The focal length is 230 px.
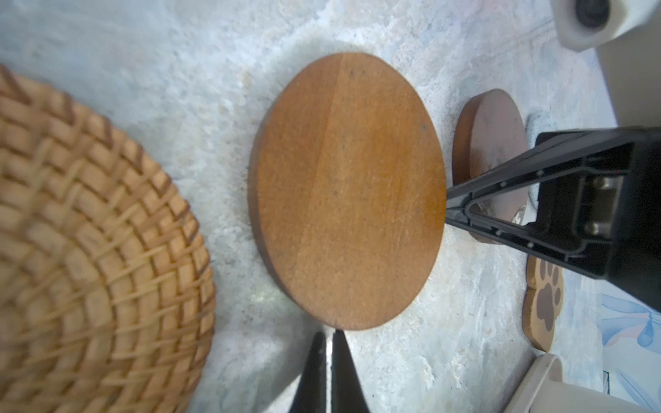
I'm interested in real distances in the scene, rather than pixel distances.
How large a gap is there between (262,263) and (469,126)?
152 millimetres

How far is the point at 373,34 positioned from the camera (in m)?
0.115

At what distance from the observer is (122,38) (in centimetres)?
6.3

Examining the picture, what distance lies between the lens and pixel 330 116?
3.47 inches

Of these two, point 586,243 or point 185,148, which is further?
point 586,243

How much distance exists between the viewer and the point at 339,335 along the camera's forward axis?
0.089 meters

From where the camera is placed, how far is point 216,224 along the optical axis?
7.7cm

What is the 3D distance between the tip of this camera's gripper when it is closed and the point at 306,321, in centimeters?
1.1

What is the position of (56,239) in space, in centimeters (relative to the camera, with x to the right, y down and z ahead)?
(-6.2, 0.6, 5.3)

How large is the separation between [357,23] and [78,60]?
0.342 ft

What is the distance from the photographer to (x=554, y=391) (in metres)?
0.230

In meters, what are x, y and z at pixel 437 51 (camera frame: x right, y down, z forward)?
(0.071, -0.095, 0.146)

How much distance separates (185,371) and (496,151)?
211mm

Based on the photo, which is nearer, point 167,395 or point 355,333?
point 167,395

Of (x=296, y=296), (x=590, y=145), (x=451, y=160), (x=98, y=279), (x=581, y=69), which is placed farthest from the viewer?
(x=581, y=69)

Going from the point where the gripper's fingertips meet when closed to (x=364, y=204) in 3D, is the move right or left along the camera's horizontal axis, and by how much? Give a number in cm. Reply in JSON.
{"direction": "right", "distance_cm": 1.7}

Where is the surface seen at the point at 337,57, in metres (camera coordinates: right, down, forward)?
(0.005, -0.056, 0.090)

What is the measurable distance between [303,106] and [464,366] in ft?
0.645

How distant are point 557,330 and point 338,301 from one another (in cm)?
38.5

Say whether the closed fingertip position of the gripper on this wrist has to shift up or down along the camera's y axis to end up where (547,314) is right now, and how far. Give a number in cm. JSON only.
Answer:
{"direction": "down", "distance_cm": 5.5}

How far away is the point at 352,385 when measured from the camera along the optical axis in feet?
0.219

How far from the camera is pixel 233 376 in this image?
80 millimetres

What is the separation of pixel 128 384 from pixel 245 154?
0.069m

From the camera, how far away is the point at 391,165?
0.105 metres

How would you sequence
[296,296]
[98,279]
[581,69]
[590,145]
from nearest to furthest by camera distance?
[98,279]
[296,296]
[590,145]
[581,69]

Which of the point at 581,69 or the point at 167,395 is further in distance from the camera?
the point at 581,69

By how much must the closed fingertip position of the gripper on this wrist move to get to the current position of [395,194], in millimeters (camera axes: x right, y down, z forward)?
(33, -58, 13)
